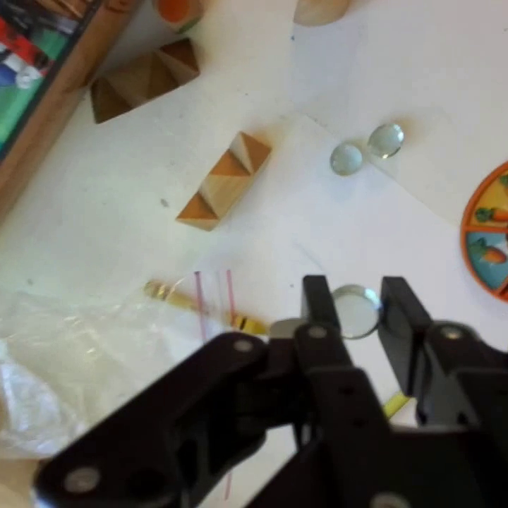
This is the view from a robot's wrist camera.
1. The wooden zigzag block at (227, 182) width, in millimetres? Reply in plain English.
The wooden zigzag block at (227, 182) is roughly 22 mm across.
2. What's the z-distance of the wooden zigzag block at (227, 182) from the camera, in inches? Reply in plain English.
The camera sees the wooden zigzag block at (227, 182) at a depth of 11.2 in.
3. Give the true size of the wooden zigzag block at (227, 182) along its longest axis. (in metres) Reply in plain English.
The longest side of the wooden zigzag block at (227, 182) is approximately 0.061 m.
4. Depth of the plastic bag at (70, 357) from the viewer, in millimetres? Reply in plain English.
In this image, the depth of the plastic bag at (70, 357) is roughly 285 mm.
